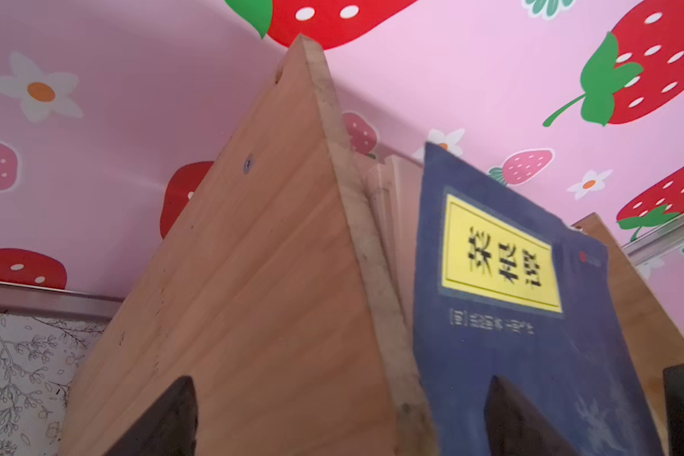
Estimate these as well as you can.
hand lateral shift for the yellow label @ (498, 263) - 6.9 cm to the right
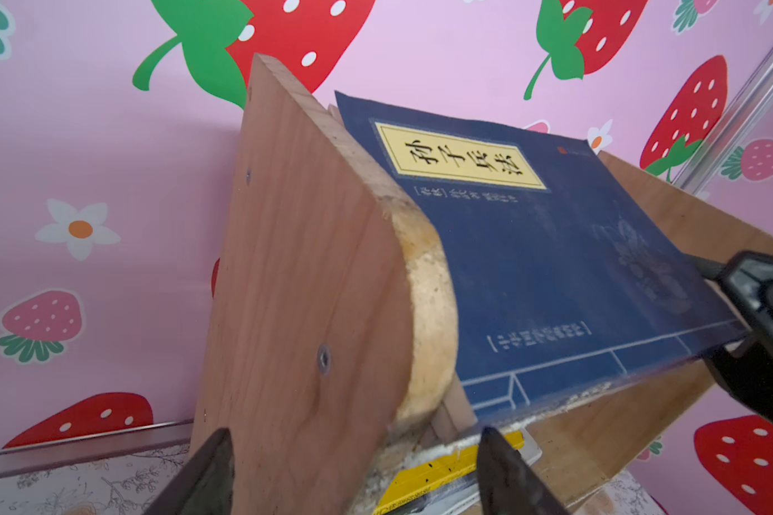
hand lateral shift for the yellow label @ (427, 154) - 3.2 cm to the right
